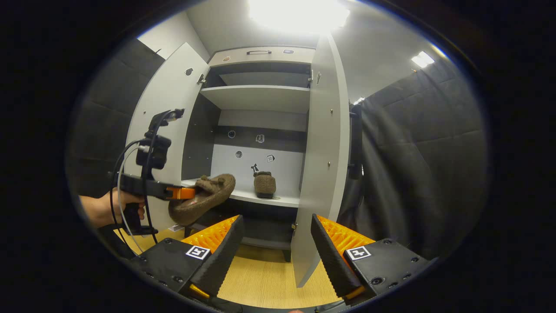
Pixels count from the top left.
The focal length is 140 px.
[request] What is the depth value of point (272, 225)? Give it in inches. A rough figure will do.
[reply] It's 23 inches away.
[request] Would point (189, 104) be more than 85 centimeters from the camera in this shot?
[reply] no
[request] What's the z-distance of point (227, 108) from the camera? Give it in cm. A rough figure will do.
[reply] 71 centimeters or so.
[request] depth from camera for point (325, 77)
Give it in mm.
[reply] 256 millimeters.
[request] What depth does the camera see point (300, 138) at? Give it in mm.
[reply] About 720 millimeters.
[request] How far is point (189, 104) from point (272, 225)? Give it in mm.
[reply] They're about 698 millimeters apart.
